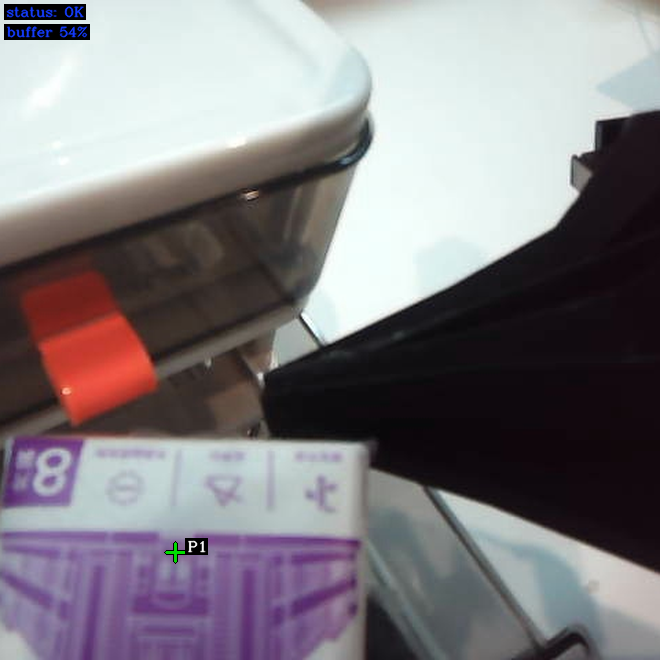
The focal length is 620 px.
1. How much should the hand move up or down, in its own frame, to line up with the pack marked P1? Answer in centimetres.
2.0 up
